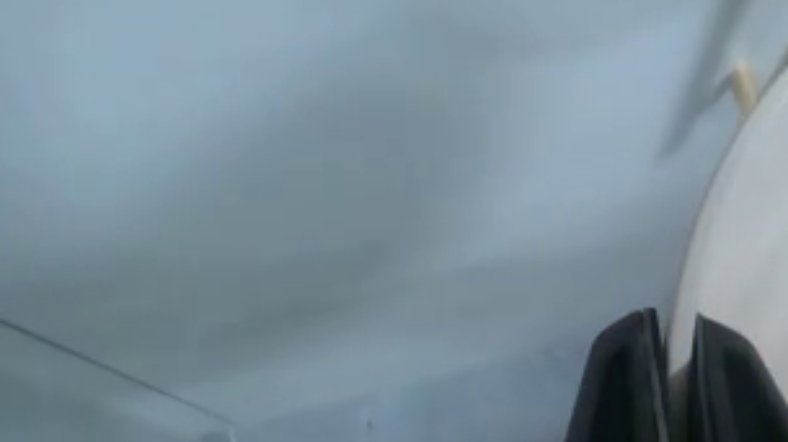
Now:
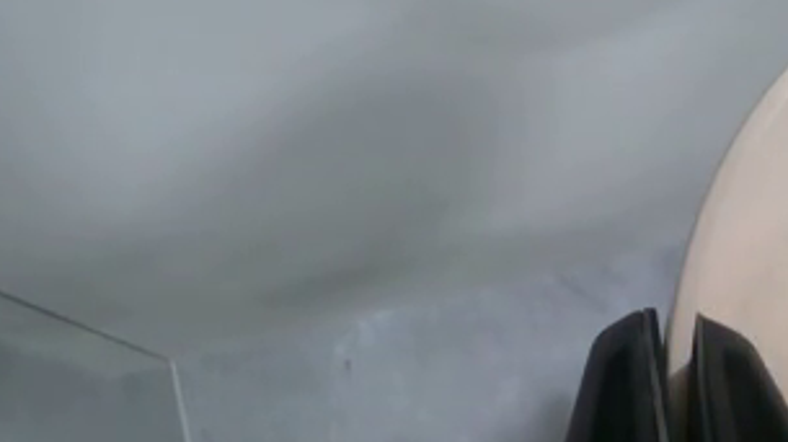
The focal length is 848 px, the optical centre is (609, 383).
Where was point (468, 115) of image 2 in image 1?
[474, 286]
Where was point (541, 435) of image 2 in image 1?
out of view
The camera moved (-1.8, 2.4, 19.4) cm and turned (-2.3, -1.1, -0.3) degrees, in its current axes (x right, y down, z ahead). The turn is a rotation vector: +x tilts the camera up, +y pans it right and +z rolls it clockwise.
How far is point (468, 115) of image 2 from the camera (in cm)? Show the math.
In image 1: (474, 286)
Lens distortion: small
Without the rotation = (474, 286) rotated by (2.3, 1.1, 0.3) degrees = (491, 251)
Disparity in y = 251 − 115 = 136 px
Pixels from centre = 251 − 383 = -132 px
Depth = (focal length × move down − pixels from centre × move ahead) / disparity = (848 × 2.4 − (-132) × 19.4) / 136 = (2035.2 − (-2560.8)) / 136 = 4596 / 136 = 33.8 cm
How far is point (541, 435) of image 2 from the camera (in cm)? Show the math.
In image 1: out of view, so can't triangulate
Depth by eye ≈ 70.4 cm
